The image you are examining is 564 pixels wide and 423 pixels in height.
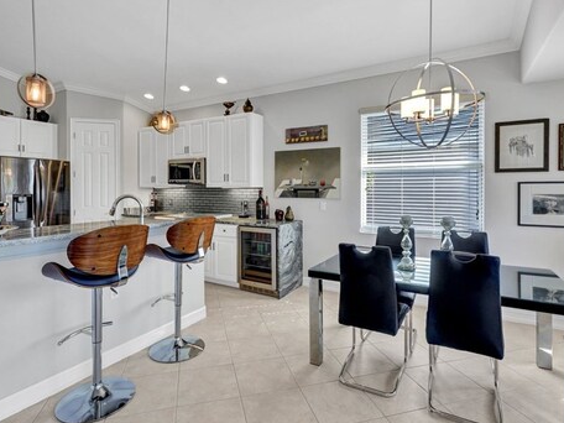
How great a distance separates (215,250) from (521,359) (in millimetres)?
3371

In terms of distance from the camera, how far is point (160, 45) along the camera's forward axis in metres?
3.40

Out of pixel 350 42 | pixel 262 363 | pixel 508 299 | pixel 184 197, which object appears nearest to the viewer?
pixel 508 299

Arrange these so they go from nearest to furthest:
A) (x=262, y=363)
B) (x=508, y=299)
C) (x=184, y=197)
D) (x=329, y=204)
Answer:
(x=508, y=299) → (x=262, y=363) → (x=329, y=204) → (x=184, y=197)

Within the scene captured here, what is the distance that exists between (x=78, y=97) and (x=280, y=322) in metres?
4.31

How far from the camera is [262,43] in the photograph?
10.8 feet

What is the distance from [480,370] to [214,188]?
13.2 ft

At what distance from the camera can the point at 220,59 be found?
3.70 m

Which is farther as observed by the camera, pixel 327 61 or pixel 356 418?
pixel 327 61

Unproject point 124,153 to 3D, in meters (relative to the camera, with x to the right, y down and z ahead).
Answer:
(-2.55, -0.94, 5.14)

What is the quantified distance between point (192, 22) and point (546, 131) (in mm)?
3493

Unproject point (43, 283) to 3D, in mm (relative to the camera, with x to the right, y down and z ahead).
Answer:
(-1511, 453, 2060)

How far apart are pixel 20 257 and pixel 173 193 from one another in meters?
3.72

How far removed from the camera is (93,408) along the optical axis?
2002mm

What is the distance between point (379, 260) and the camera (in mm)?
2157

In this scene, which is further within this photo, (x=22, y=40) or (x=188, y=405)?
(x=22, y=40)

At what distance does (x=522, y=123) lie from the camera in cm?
313

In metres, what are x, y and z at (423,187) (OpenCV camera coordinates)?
(1.60, -0.28, 3.67)

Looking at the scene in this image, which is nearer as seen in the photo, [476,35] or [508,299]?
[508,299]

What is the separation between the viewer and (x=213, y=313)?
3.51 meters

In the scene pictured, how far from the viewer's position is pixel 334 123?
13.5ft

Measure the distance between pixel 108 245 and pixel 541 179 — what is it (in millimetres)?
3713

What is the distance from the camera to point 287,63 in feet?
12.3
